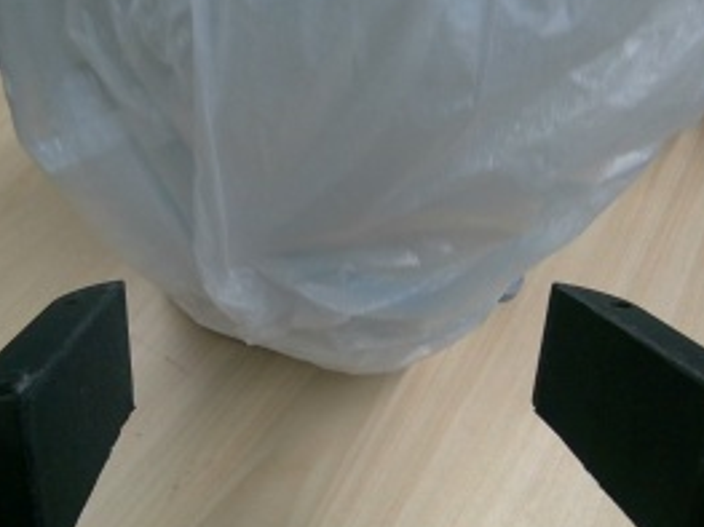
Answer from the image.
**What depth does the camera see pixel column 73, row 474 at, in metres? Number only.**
0.074

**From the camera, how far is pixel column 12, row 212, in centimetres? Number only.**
35.2

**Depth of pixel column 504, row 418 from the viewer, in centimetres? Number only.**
32.5

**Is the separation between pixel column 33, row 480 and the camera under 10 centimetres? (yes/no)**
Yes

